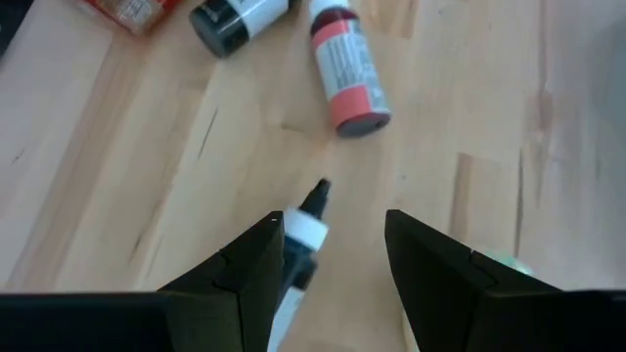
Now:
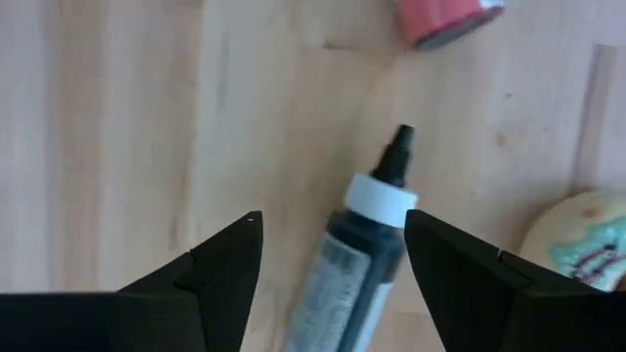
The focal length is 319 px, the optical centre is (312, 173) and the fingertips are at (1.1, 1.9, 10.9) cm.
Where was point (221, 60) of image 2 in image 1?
[209, 124]
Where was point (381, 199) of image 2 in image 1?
[303, 226]
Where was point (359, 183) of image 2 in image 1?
[289, 213]
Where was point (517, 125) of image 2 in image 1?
[409, 199]
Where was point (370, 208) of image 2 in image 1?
[294, 232]
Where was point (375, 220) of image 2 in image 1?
[296, 240]
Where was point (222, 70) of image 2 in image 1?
[208, 131]
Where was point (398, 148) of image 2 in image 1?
[317, 193]
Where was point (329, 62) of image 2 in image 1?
[282, 138]
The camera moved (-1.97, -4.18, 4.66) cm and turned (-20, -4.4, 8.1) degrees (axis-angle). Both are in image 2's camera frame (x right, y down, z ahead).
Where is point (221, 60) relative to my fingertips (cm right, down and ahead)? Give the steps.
In image 1: (209, 124)
Lens distortion: small
With the camera's turn undone = (209, 124) rotated by (20, 4.4, -8.1) degrees = (211, 17)
Disparity in y = 17 - 60 = -43 px
Pixels from centre = 17 - 173 = -156 px
Depth = (focal length × move down - pixels from centre × move ahead) / disparity = (319 × (-4.18) - (-156) × 4.66) / (-43) = (-1333.42 - (-726.96)) / (-43) = -606.46 / (-43) = 14.1 cm
Right of the camera = (x - centre x) × depth / focal length = (221 - 312) × 14.1 / 319 = -4.0 cm
Down from the camera = (y - centre y) × depth / focal length = (60 - 173) × 14.1 / 319 = -5.0 cm
Offset = (right, down, depth) - fingertips = (-4.0, -5.0, 14.1) - (1.1, 1.9, 10.9) = (-5.1, -6.9, 3.2) cm
Between the fingers? no
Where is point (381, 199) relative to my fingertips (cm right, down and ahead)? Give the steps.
In image 1: (303, 226)
Lens distortion: small
With the camera's turn undone = (303, 226) rotated by (20, 4.4, -8.1) degrees = (327, 113)
Disparity in y = 113 - 199 = -86 px
Pixels from centre = 113 - 173 = -60 px
Depth = (focal length × move down - pixels from centre × move ahead) / disparity = (319 × (-4.18) - (-60) × 4.66) / (-86) = (-1333.42 - (-279.6)) / (-86) = -1053.82 / (-86) = 12.3 cm
Right of the camera = (x - centre x) × depth / focal length = (381 - 312) × 12.3 / 319 = 2.7 cm
Down from the camera = (y - centre y) × depth / focal length = (199 - 173) × 12.3 / 319 = 1.0 cm
Offset = (right, down, depth) - fingertips = (2.7, 1.0, 12.3) - (1.1, 1.9, 10.9) = (1.6, -0.9, 1.4) cm
Between the fingers? no
